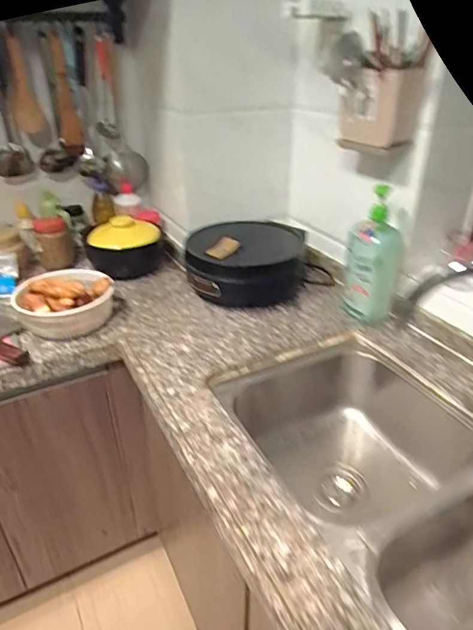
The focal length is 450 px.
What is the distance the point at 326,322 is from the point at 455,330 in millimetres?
274

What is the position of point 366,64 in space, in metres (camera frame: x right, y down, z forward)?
(0.250, -0.481, 0.874)

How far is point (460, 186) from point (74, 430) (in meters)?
1.022

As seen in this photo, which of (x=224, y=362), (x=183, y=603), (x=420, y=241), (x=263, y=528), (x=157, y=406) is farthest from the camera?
(x=183, y=603)

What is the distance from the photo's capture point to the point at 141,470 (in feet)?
3.800

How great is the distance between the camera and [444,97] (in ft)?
2.803

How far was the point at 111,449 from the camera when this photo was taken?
1100mm

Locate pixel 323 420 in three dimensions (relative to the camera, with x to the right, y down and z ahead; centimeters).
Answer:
(19.4, 23.6, 101.8)

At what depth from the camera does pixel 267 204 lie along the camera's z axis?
1.720 m

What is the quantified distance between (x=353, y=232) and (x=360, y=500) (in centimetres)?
55.9

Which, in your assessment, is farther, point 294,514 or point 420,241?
point 420,241

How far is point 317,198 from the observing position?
1.272 meters

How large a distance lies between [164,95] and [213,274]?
56.1cm

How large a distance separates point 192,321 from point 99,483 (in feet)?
1.574

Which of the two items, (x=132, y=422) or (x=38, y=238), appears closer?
(x=132, y=422)

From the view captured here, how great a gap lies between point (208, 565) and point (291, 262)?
849 millimetres

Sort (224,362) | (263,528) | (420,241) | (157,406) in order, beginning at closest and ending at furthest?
(263,528) < (157,406) < (224,362) < (420,241)

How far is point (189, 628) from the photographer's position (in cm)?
120.5

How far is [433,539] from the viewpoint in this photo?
0.692 metres

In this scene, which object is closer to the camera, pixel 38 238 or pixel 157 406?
pixel 157 406

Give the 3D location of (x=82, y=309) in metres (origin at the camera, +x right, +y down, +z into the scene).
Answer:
(-0.329, -0.011, 0.975)

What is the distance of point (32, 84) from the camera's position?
1.242 m

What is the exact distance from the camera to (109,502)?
117.6 cm
